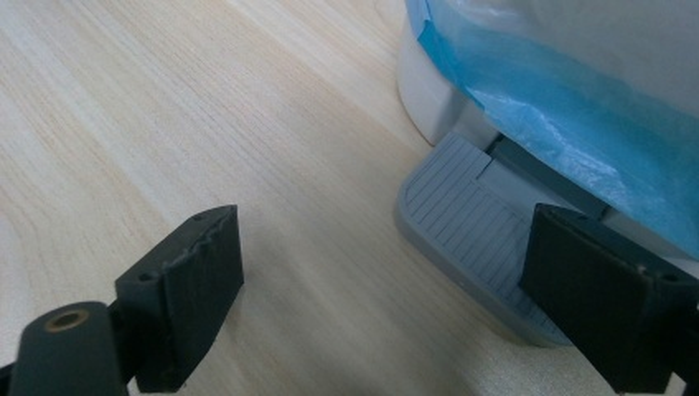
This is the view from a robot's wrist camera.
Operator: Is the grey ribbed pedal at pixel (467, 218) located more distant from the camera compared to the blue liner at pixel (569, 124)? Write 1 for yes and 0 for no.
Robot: 1
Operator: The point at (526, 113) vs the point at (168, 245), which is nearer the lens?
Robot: I'd say the point at (168, 245).
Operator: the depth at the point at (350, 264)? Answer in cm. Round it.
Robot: The camera is 11 cm from the point at (350, 264).
